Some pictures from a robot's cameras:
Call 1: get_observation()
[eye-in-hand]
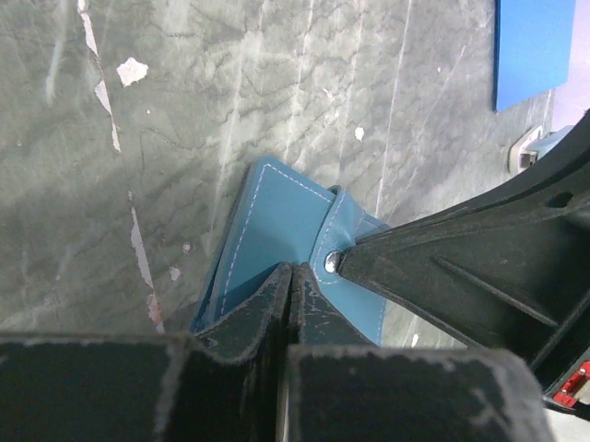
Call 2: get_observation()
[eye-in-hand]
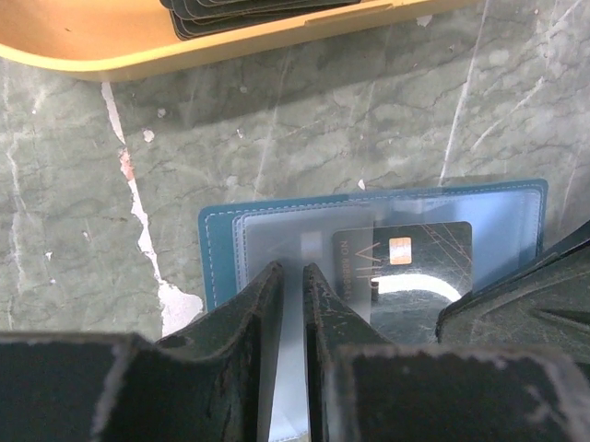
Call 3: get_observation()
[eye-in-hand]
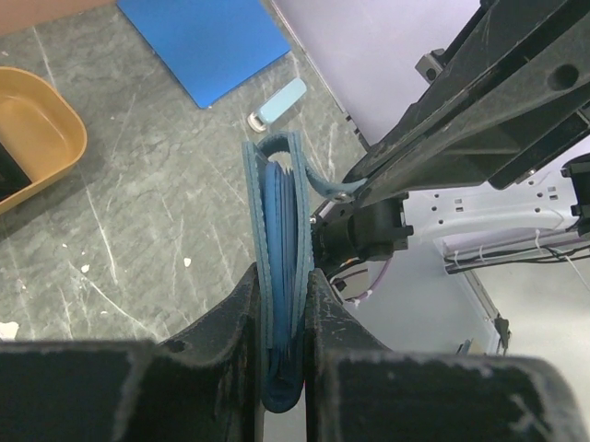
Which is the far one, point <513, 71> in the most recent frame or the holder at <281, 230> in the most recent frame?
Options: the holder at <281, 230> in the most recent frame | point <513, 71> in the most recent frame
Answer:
point <513, 71> in the most recent frame
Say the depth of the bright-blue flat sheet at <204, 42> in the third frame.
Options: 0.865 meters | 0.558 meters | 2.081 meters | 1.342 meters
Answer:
0.558 meters
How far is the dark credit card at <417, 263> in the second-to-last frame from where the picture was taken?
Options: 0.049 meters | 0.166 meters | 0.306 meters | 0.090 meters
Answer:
0.166 meters
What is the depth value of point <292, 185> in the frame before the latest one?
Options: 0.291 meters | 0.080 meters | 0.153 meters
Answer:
0.153 meters
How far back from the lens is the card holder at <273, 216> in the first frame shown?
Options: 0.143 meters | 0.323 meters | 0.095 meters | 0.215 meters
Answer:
0.143 meters
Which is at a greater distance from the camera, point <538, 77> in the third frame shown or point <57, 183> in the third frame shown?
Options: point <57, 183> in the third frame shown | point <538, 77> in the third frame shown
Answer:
point <57, 183> in the third frame shown
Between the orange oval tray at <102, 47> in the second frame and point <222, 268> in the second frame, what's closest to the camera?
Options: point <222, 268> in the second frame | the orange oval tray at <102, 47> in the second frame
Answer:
the orange oval tray at <102, 47> in the second frame
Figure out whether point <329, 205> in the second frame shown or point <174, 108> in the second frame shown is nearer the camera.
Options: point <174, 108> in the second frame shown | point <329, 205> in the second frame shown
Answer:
point <174, 108> in the second frame shown
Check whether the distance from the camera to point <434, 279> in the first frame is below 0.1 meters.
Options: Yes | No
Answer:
No
